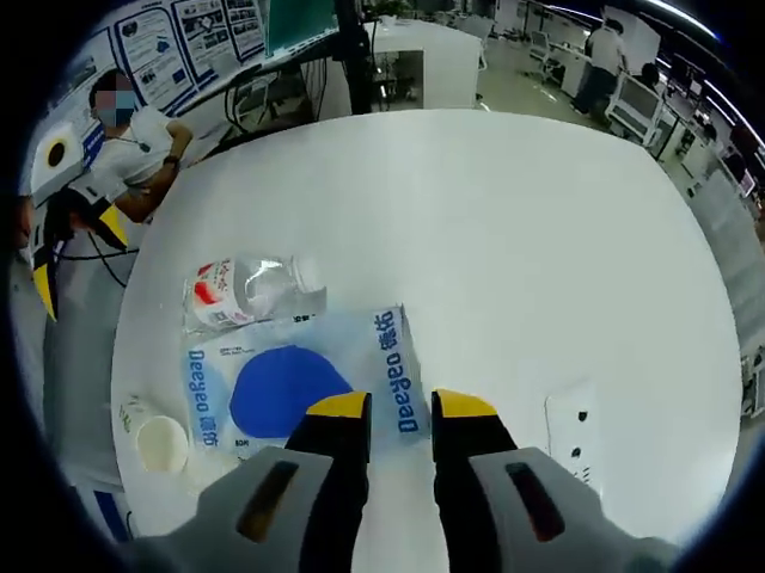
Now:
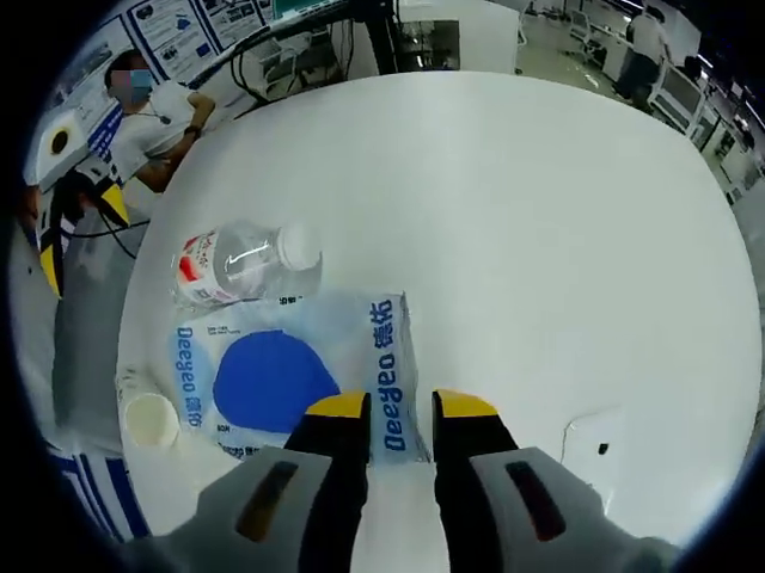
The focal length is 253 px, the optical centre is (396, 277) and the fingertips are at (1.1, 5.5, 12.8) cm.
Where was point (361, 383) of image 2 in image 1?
[372, 382]
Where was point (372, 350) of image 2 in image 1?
[379, 352]
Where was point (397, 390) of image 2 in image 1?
[406, 379]
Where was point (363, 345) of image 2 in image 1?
[371, 350]
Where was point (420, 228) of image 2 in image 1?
[408, 252]
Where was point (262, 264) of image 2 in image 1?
[274, 288]
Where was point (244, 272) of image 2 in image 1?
[256, 297]
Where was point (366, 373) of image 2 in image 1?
[375, 372]
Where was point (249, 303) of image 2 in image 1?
[263, 324]
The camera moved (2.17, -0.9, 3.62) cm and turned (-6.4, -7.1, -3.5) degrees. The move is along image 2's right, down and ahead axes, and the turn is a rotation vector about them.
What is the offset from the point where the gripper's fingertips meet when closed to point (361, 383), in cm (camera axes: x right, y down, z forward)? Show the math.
In image 1: (372, 382)
Lens distortion: small
Without the rotation = (372, 382) rotated by (6.4, 7.1, 3.5) degrees = (399, 349)
Disparity in x = 399 - 361 = 38 px
Pixels from centre = 399 - 396 = 3 px
Depth = (focal length · move right - pixels from centre · move ahead) / disparity = (253 · 2.17 - 3 · 3.62) / 38 = (549.01 - 10.86) / 38 = 538.15 / 38 = 14.2 cm
Right of the camera ≈ -2.1 cm
Down from the camera ≈ 6.4 cm
From the fingertips = (right, down, depth) - fingertips = (-2.1, 6.4, 14.2) - (1.1, 5.5, 12.8) = (-3.2, 0.9, 1.4) cm
Between the fingers? maybe
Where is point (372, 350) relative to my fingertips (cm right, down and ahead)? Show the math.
In image 1: (379, 352)
Lens distortion: small
Without the rotation = (379, 352) rotated by (6.4, 7.1, 3.5) degrees = (407, 322)
Disparity in x = 407 - 372 = 35 px
Pixels from centre = 407 - 396 = 11 px
Depth = (focal length · move right - pixels from centre · move ahead) / disparity = (253 · 2.17 - 11 · 3.62) / 35 = (549.01 - 39.82) / 35 = 509.19 / 35 = 14.5 cm
Right of the camera = (x - centre x) · depth / focal length = (372 - 396) · 14.5 / 253 = -1.4 cm
Down from the camera = (y - centre y) · depth / focal length = (350 - 277) · 14.5 / 253 = 4.2 cm
From the fingertips = (right, down, depth) - fingertips = (-1.4, 4.2, 14.5) - (1.1, 5.5, 12.8) = (-2.5, -1.3, 1.7) cm
Between the fingers? no
